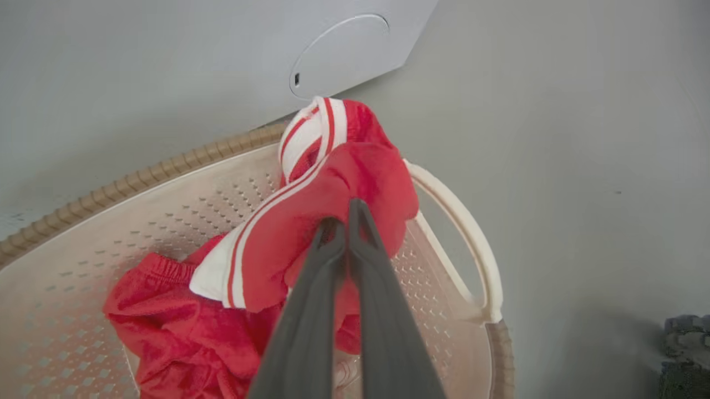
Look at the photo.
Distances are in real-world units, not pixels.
the spot at pixel (259,58)–the spot at pixel (96,118) distance: 124mm
the spot at pixel (259,58) range from camera: 216mm
viewer distance to the spot at pixel (543,75): 426mm
depth of the spot at pixel (659,283): 369mm
the spot at pixel (148,359) camera depth: 197mm
the spot at pixel (181,35) depth value: 165mm
dist the spot at pixel (543,75) to the spot at pixel (181,35): 493mm
